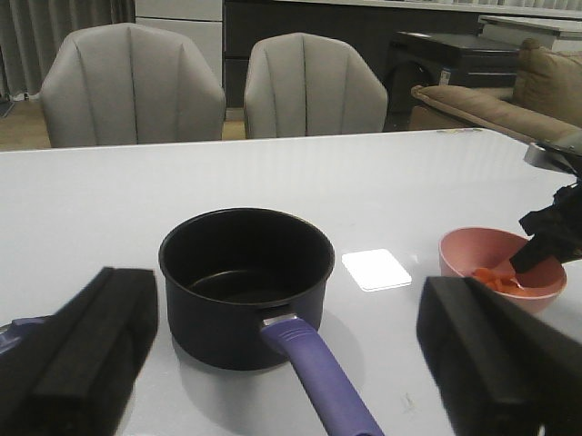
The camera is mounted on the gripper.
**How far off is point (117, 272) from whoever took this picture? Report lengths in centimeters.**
10.4 centimeters

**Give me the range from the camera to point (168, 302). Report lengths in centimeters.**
42.3 centimeters

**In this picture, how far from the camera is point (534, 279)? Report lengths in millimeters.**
515 millimeters

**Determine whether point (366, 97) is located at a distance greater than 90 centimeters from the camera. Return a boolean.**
true

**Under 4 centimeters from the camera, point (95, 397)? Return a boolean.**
false

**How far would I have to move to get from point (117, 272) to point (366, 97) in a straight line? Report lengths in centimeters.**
136.4 centimeters

